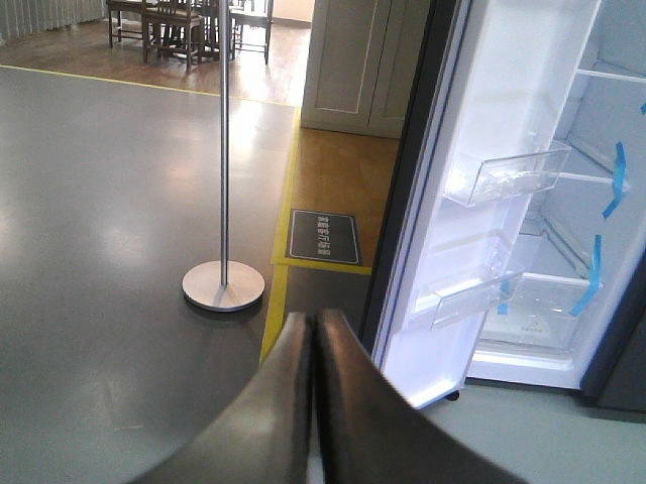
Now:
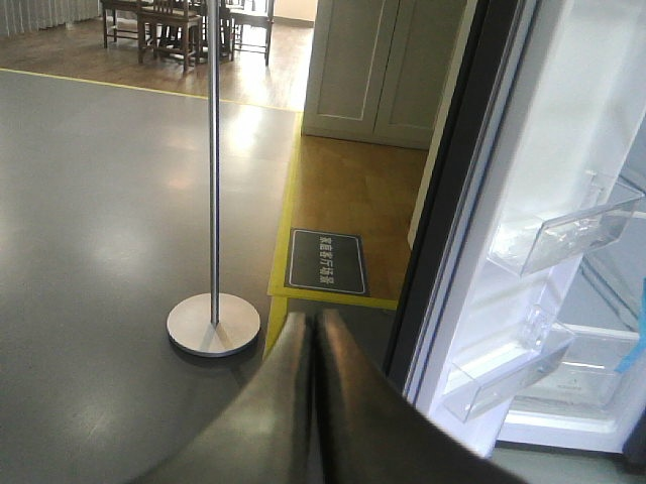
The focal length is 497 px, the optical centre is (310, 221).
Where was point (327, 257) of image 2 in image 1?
[324, 233]
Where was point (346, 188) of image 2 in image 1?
[342, 174]
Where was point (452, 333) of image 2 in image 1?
[419, 257]
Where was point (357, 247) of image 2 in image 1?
[351, 225]
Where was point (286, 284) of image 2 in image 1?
[287, 255]
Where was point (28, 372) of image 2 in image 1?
[62, 322]
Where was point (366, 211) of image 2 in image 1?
[360, 194]
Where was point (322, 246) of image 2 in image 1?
[319, 224]
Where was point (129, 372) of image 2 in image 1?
[150, 323]
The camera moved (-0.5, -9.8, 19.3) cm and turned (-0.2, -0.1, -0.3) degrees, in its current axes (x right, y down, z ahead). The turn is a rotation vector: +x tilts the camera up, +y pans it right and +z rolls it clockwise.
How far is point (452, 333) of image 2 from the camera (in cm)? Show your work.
In image 1: (419, 257)
Lens distortion: small
Corrected for the turn = (419, 257) rotated by (0.2, 0.1, 0.3) degrees = (420, 256)
Shift in y = 256 - 333 = -77 px
Pixels from centre = 256 - 221 = 35 px
Depth = (focal length × move down - pixels from centre × move ahead) / shift = (497 × (-9.8) - 35 × 19.3) / (-77) = (-4870.6 - 675.5) / (-77) = -5546.1 / (-77) = 72.0 cm
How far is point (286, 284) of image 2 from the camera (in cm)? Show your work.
In image 1: (287, 255)
Lens distortion: small
Corrected for the turn = (287, 255) rotated by (0.2, 0.1, 0.3) degrees = (288, 253)
Shift in y = 253 - 284 = -31 px
Pixels from centre = 253 - 221 = 32 px
Depth = (focal length × move down - pixels from centre × move ahead) / shift = (497 × (-9.8) - 32 × 19.3) / (-31) = (-4870.6 - 617.6) / (-31) = -5488.2 / (-31) = 177.0 cm
